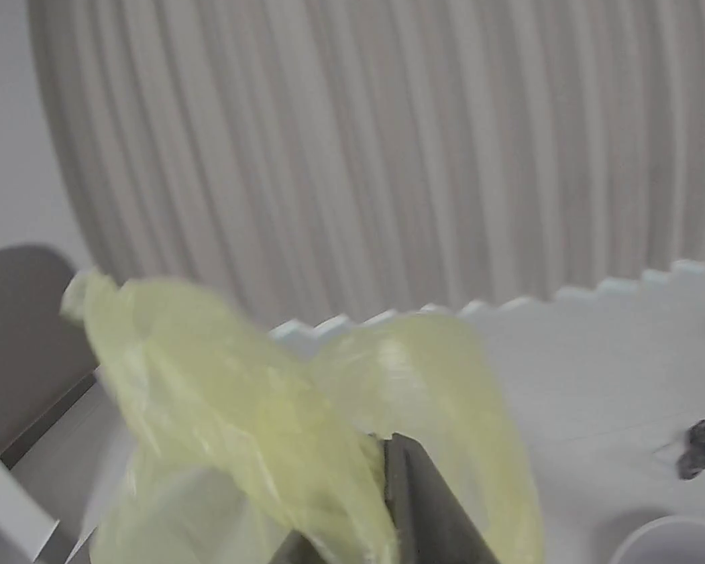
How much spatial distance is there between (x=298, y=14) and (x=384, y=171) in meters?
0.677

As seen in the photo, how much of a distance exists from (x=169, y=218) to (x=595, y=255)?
1.848 m

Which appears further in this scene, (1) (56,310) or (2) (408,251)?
(2) (408,251)

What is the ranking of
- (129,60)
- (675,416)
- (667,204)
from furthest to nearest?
(129,60) > (667,204) > (675,416)

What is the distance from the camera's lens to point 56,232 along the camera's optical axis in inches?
58.98

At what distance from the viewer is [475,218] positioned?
1.247 m

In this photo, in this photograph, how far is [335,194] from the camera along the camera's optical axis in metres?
1.316

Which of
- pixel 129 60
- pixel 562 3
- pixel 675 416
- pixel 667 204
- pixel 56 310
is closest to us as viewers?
pixel 56 310

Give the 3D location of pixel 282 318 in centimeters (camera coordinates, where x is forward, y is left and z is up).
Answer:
(163.2, 33.0, -17.6)

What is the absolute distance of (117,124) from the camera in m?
1.345

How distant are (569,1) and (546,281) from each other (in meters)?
1.040

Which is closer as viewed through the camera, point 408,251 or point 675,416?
point 675,416

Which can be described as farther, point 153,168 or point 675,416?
point 153,168

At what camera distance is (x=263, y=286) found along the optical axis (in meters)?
1.564

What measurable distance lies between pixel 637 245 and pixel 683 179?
1.067 feet

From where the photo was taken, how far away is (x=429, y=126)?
1126mm

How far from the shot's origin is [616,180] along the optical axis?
1047mm

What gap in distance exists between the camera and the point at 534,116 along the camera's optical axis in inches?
39.92

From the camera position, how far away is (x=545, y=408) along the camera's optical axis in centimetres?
86.4

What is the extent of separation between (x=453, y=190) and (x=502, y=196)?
0.187 meters

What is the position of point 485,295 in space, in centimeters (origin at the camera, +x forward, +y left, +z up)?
(137.3, -54.7, -5.9)

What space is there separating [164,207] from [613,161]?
188.5 cm

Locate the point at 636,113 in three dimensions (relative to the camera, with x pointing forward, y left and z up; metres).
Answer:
(0.914, -1.006, 0.588)
